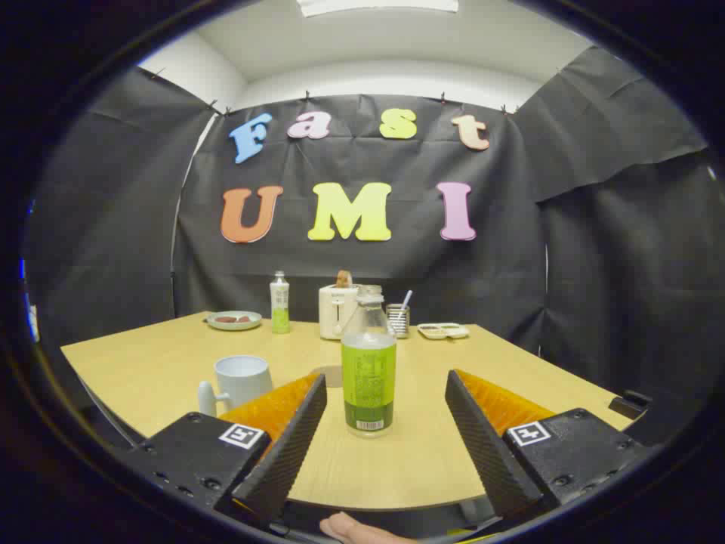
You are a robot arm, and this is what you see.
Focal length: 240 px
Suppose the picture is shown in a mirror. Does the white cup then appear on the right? Yes.
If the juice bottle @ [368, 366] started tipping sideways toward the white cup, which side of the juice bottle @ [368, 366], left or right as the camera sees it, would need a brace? Left.
